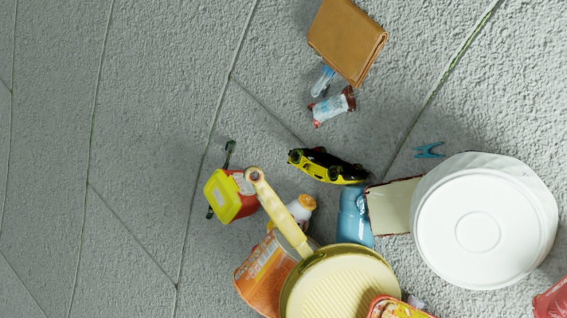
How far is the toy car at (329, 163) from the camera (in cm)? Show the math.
Opposite edges: (290, 149), (364, 183)
Actual size parallel to the image plane ≈ 13.4 cm
Size in the image = √((364 - 290)² + (183 - 149)²) = 81 px
Focal length ≈ 730 px
Distance = focal length · actual size / size in the image = 730 · 13.4 / 81 = 120.8 cm
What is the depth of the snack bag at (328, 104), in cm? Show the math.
Opposite edges: (312, 115), (354, 96)
Actual size parallel to the image plane ≈ 7.7 cm
Size in the image = √((354 - 312)² + (115 - 96)²) = 46 px
Distance = focal length · actual size / size in the image = 730 · 7.7 / 46 = 122.2 cm
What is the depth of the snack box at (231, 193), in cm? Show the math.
Opposite edges: (217, 169), (241, 218)
Actual size parallel to the image plane ≈ 10.3 cm
Size in the image = √((241 - 217)² + (218 - 169)²) = 55 px
Distance = focal length · actual size / size in the image = 730 · 10.3 / 55 = 136.7 cm
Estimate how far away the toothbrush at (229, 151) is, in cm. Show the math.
Opposite edges: (231, 139), (207, 219)
Actual size parallel to the image plane ≈ 16.5 cm
Size in the image = √((231 - 207)² + (219 - 139)²) = 84 px
Distance = focal length · actual size / size in the image = 730 · 16.5 / 84 = 143.4 cm
